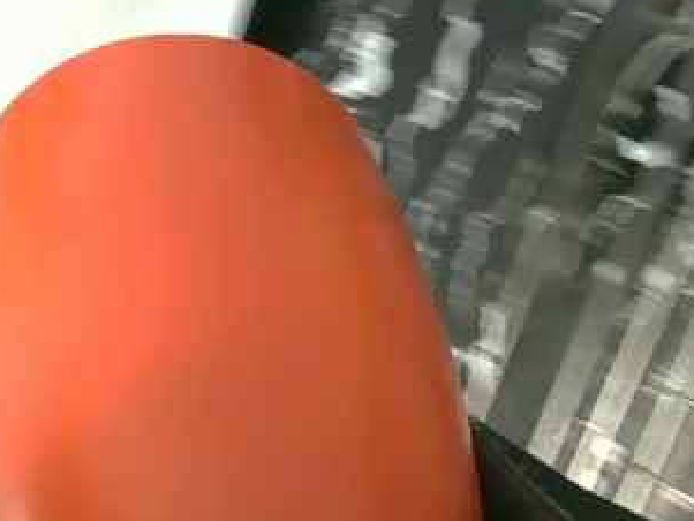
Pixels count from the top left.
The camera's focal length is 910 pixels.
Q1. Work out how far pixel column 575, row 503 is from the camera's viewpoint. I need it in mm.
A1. about 106 mm

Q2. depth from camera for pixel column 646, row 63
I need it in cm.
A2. about 37.4 cm

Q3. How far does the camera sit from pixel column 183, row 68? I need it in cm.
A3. about 14.6 cm

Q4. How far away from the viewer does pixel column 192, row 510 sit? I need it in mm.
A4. about 88 mm

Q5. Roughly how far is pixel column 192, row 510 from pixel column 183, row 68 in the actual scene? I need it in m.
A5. about 0.082 m

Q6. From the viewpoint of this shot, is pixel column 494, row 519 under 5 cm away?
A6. no

